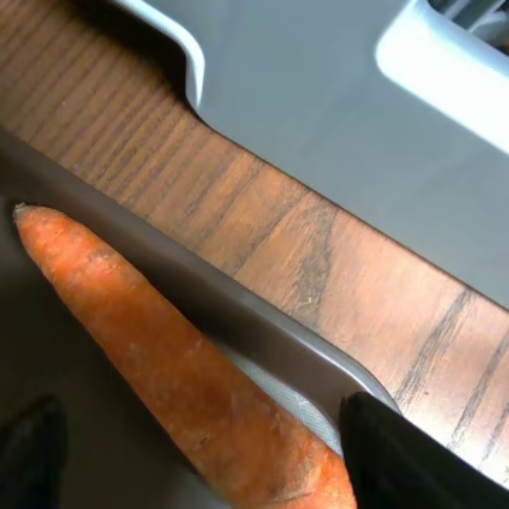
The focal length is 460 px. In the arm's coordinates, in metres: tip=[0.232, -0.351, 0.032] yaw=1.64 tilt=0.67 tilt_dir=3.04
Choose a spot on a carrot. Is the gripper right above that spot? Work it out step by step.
Carrot: at (263, 460)
Spot straight below the gripper: (193, 409)
Offset right in the picture ≈ 0.016 m
Offset up in the picture ≈ -0.011 m
Picture right, in the arm's axes = (cos(yaw), sin(yaw)) = (cos(1.64), sin(1.64)) = (-0.069, 0.998)
Picture up, in the arm's axes = (-sin(yaw), cos(yaw)) = (-0.998, -0.069)
Move = offset right · picture right + offset up · picture up = 0.016 · (-0.069, 0.998) + (-0.011) · (-0.998, -0.069) = (0.010, 0.017) m
Target = tip + move = (0.232, -0.351) + (0.010, 0.017) = (0.242, -0.334) m
Length of the move = √(0.010² + 0.017²) = 0.01972 m
Lined up (within 0.02 m)? 0.01972 < 0.02, so yes
